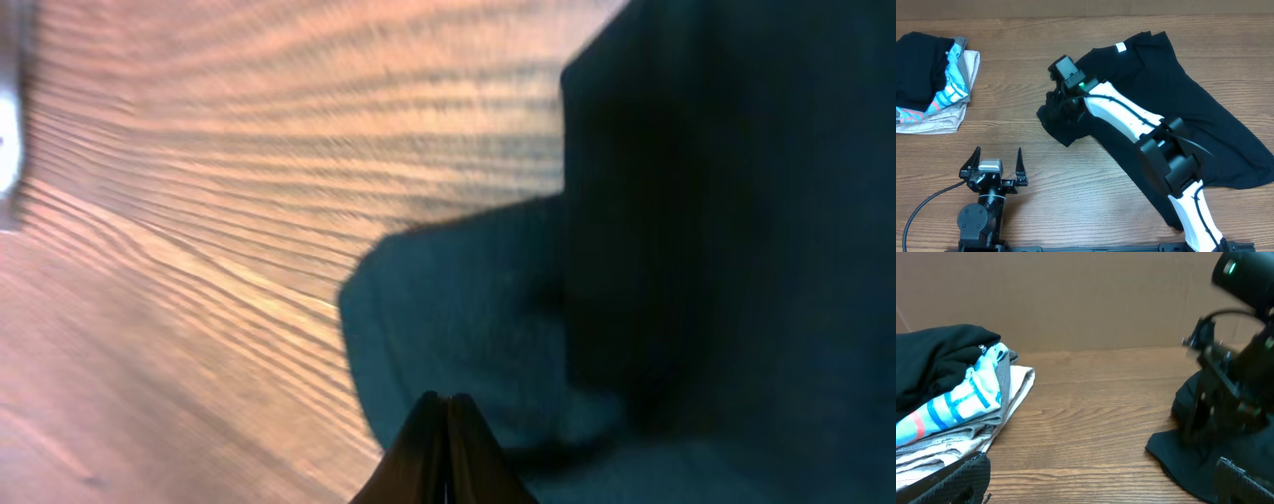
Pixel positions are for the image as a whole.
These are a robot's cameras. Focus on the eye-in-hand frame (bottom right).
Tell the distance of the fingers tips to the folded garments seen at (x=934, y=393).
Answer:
The fingertips are 12.4 in from the folded garments seen at (x=934, y=393).
